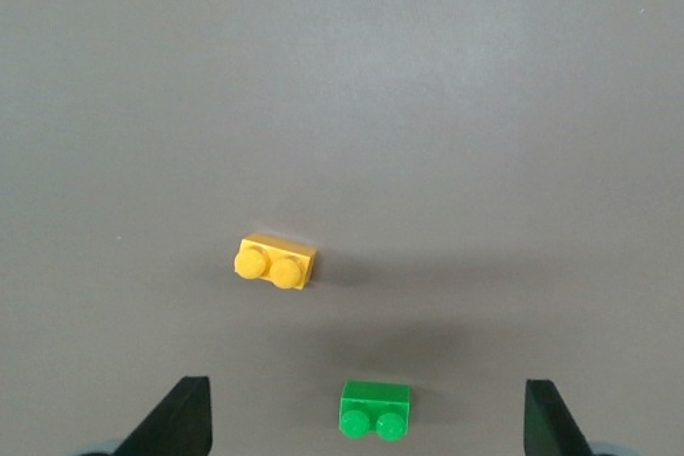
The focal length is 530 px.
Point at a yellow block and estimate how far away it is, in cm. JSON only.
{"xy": [276, 260], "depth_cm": 46.8}
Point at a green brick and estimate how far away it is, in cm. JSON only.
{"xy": [374, 407], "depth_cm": 48.0}
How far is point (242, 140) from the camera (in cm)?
49.8
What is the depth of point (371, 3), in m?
0.488
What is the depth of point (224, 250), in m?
0.506
